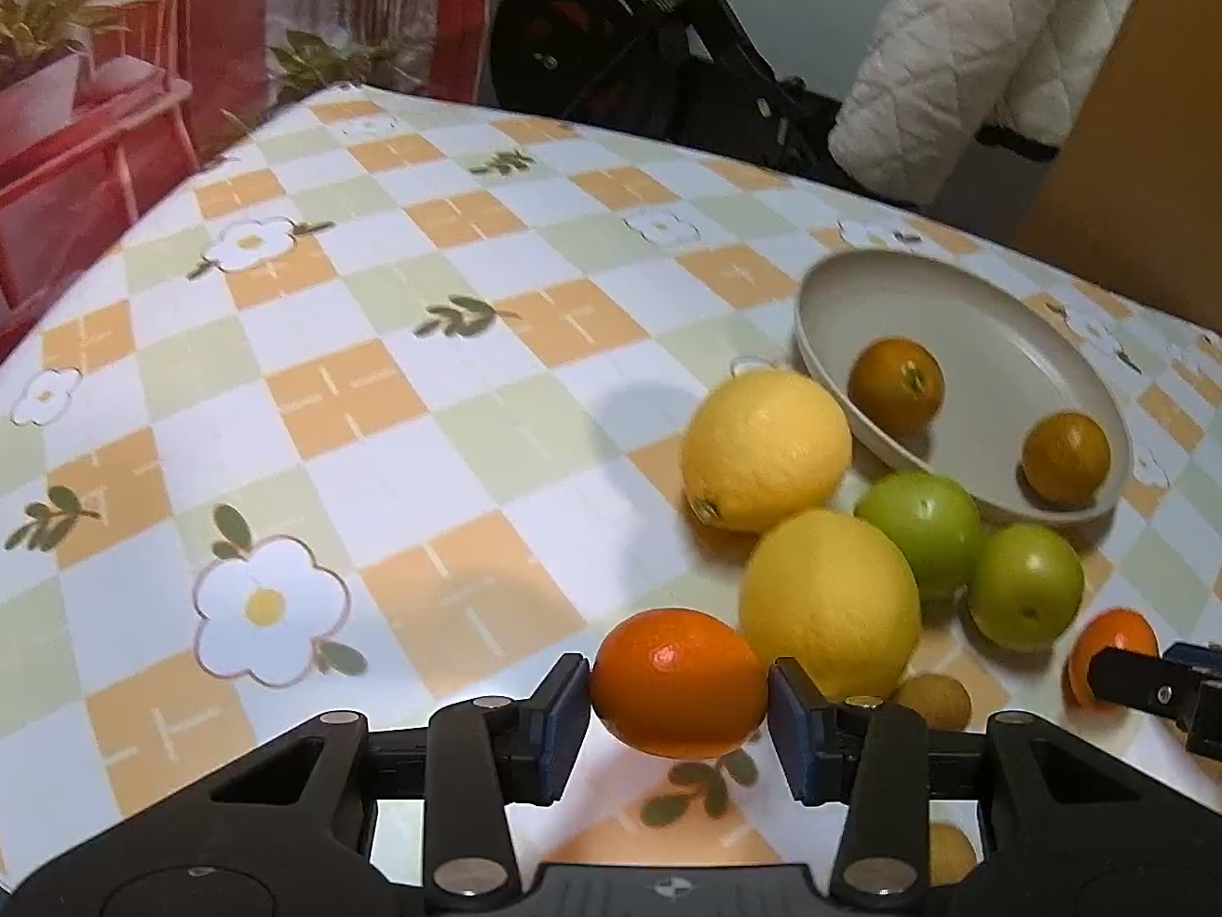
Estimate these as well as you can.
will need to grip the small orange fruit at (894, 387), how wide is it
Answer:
Maybe 4.0 cm.
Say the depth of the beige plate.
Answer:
Its depth is about 36.0 cm.
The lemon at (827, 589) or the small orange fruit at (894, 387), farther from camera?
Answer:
The small orange fruit sits farther back.
